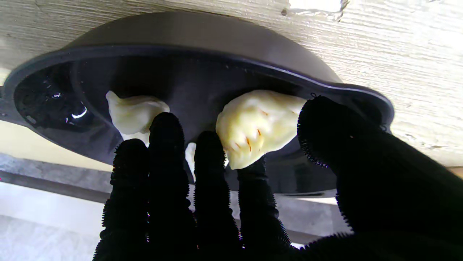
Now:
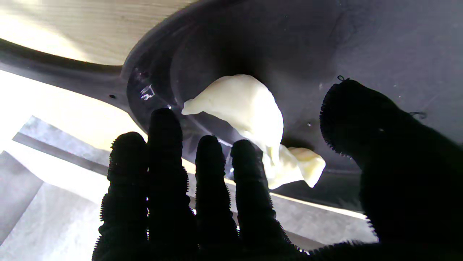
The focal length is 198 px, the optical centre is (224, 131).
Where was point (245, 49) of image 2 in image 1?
[136, 68]
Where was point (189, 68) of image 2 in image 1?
[90, 82]
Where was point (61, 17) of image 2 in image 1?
out of view
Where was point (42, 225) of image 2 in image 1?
out of view
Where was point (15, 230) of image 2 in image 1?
out of view
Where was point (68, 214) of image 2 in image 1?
out of view
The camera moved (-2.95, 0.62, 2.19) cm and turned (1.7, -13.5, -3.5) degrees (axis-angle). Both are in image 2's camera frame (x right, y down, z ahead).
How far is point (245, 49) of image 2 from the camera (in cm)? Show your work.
Match in image 1: (136, 68)
Lens distortion: small
With the camera's turn undone = (136, 68) rotated by (-1.7, 13.5, 3.5) degrees = (191, 75)
Parallax in x = 191 - 245 = -54 px
Pixels from centre = 191 - 224 = -33 px
Depth = (focal length · move right - pixels from centre · move ahead) / parallax = (198 · (-2.95) - (-33) · 2.19) / (-54) = (-584.1 - (-72.27)) / (-54) = -511.83 / (-54) = 9.5 cm
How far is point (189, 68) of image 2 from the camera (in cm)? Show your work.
Match in image 1: (90, 82)
Lens distortion: small
With the camera's turn undone = (90, 82) rotated by (-1.7, 13.5, 3.5) degrees = (153, 88)
Parallax in x = 153 - 189 = -36 px
Pixels from centre = 153 - 224 = -71 px
Depth = (focal length · move right - pixels from centre · move ahead) / parallax = (198 · (-2.95) - (-71) · 2.19) / (-36) = (-584.1 - (-155.49)) / (-36) = -428.61 / (-36) = 11.9 cm
